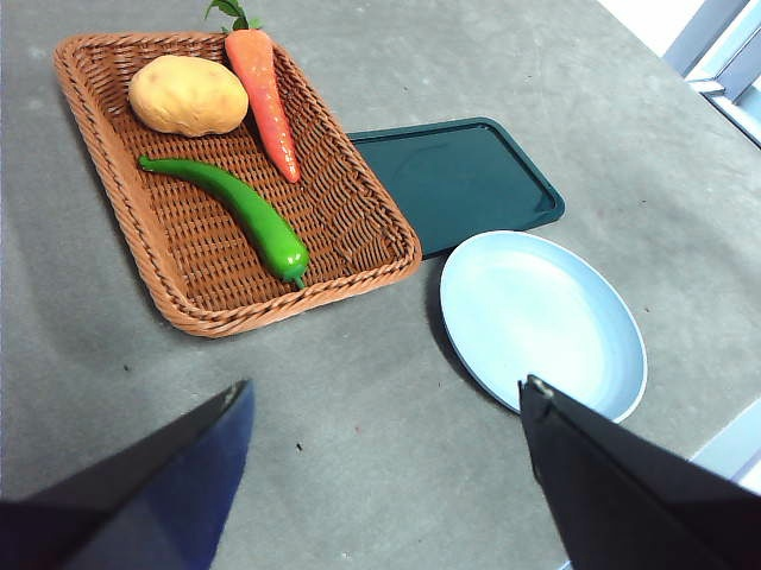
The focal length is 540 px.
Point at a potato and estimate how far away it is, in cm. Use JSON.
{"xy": [188, 96], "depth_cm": 42.5}
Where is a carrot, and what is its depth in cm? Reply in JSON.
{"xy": [264, 89], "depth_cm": 46.3}
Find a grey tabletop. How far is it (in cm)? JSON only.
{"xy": [357, 429], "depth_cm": 37.6}
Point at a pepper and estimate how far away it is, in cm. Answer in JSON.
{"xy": [238, 208], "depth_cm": 41.1}
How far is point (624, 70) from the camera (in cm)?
88.7
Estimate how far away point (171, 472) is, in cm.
9.0
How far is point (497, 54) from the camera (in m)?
0.77
